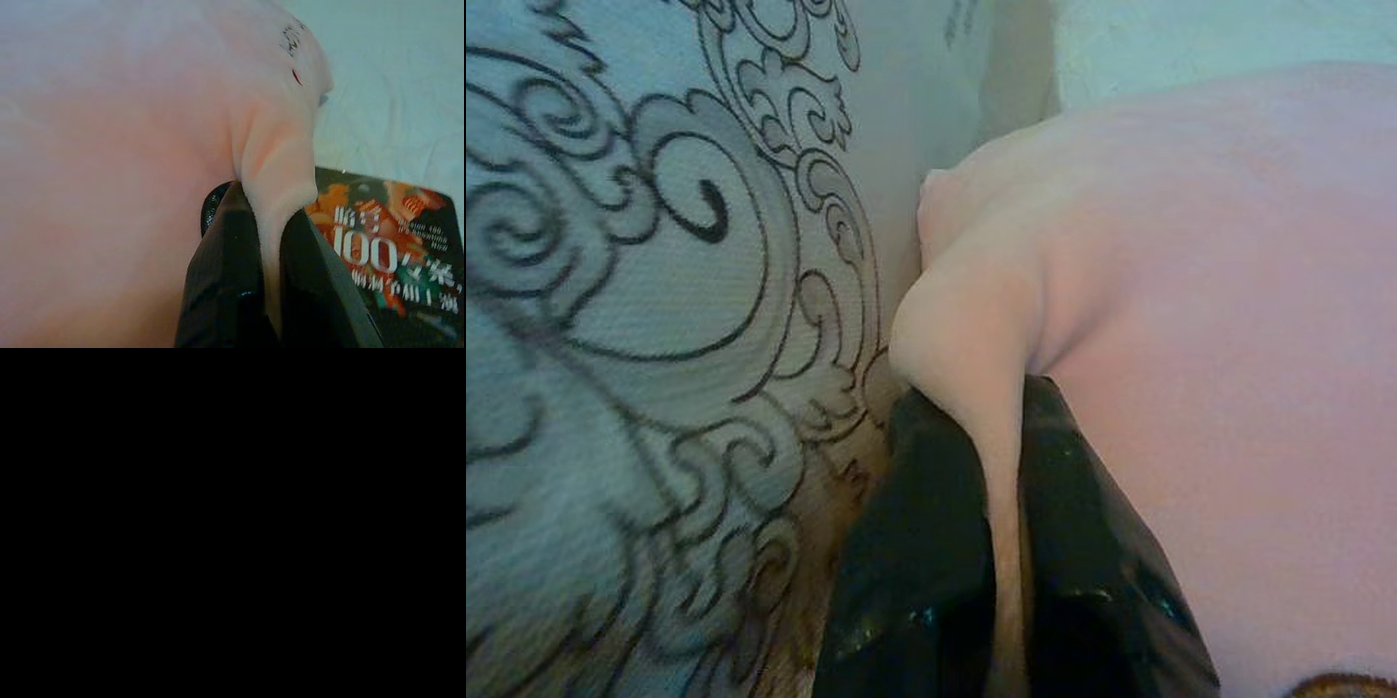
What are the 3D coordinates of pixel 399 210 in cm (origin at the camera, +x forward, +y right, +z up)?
(19.2, 10.9, -2.6)

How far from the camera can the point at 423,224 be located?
0.609 ft

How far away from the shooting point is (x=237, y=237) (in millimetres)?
62

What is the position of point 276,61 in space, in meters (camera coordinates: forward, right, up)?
(0.146, 0.022, 0.054)

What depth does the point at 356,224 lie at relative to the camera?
7.40 inches

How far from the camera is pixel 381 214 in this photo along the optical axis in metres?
0.19

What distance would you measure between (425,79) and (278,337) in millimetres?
324

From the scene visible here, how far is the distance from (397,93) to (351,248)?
183 mm

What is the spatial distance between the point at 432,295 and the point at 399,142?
12.4 cm

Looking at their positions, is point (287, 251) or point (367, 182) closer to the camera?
point (287, 251)

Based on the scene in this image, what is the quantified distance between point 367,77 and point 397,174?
13.1cm

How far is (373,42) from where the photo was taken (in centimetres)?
35.0

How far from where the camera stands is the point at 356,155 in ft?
0.77

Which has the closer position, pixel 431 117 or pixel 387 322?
pixel 387 322

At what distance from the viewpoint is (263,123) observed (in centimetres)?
9.9

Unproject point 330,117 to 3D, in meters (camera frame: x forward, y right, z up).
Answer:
(0.261, 0.087, 0.047)

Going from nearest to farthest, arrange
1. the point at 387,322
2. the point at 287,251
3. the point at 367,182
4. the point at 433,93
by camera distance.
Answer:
the point at 287,251 → the point at 387,322 → the point at 367,182 → the point at 433,93

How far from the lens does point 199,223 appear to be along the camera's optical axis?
102mm

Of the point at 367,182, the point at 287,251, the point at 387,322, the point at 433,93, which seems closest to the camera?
the point at 287,251

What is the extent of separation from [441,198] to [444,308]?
0.07m

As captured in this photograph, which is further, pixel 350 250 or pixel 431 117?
pixel 431 117

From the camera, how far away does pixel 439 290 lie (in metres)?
0.16

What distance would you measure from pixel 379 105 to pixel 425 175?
85 millimetres
